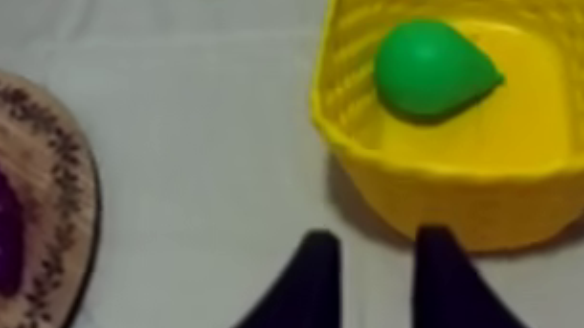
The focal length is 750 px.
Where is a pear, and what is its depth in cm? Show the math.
Location: (435, 73)
Edge pixels: (395, 27), (459, 111)
Span in pixels = sqrt((459 - 395)**2 + (111 - 27)**2) = 106 px
Physical span ~ 7.0 cm
Distance = focal length * physical span / span in pixels = 750 * 7.0 / 106 = 49.5 cm
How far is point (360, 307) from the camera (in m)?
0.41
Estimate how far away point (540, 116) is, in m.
0.49
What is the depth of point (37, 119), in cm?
48.0
